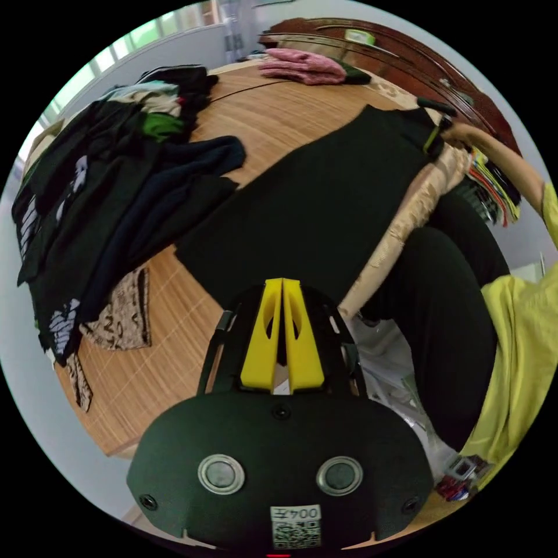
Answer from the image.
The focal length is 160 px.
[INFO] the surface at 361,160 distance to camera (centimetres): 40.0
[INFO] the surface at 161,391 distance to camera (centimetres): 30.4
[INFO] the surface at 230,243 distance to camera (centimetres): 34.5
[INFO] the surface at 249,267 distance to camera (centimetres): 34.3
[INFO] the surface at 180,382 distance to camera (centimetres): 31.0
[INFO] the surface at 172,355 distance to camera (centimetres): 32.1
